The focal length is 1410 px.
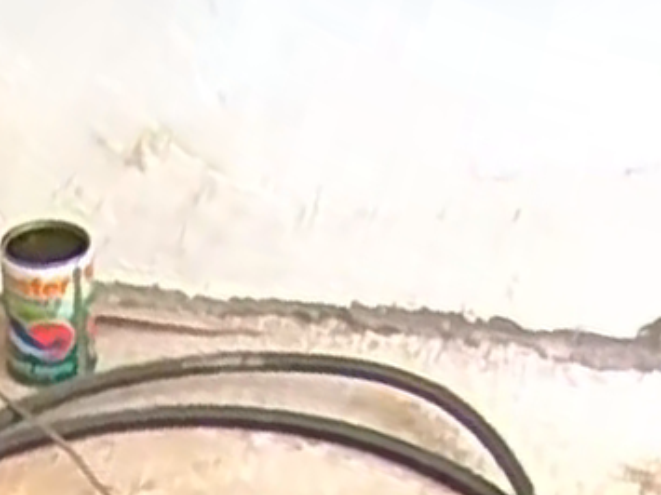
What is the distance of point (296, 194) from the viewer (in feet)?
2.910

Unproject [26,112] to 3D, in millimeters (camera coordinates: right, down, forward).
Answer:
(-187, -83, 868)

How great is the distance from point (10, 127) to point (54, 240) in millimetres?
94

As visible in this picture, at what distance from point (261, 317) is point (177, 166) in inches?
4.39

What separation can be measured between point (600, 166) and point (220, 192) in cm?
23.7

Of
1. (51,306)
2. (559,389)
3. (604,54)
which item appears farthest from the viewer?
(559,389)

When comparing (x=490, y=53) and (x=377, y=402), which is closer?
(x=490, y=53)

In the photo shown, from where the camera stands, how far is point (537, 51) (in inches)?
28.32

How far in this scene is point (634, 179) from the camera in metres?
0.854

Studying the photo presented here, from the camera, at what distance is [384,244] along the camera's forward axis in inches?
35.97

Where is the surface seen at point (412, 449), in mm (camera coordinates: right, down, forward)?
(46, 113, 798)

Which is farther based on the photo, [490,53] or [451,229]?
[451,229]

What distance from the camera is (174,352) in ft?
2.866

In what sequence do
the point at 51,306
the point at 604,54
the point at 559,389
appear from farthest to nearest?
the point at 559,389 > the point at 51,306 > the point at 604,54

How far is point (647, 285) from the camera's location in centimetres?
96.1

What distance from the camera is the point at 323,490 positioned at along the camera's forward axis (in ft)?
2.557

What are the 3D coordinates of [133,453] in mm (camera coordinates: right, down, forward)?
(-110, 115, 791)

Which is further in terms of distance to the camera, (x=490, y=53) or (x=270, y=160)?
(x=270, y=160)

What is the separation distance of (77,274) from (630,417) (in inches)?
13.57

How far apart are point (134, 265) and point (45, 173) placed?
0.271 ft

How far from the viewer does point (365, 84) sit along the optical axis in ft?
2.571

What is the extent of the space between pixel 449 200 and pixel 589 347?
134 mm

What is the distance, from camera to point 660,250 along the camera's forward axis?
0.923m
